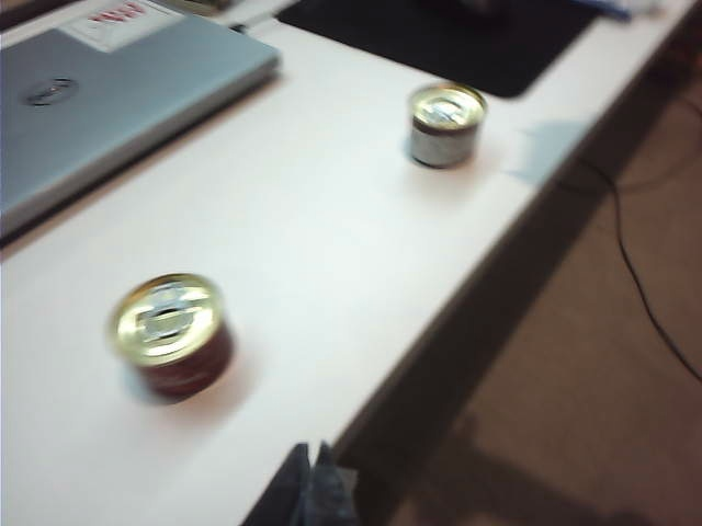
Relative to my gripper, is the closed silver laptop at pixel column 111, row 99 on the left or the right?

Left.

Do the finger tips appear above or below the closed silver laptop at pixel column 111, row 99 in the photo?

Below.

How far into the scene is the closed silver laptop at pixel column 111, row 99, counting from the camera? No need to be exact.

398 mm.

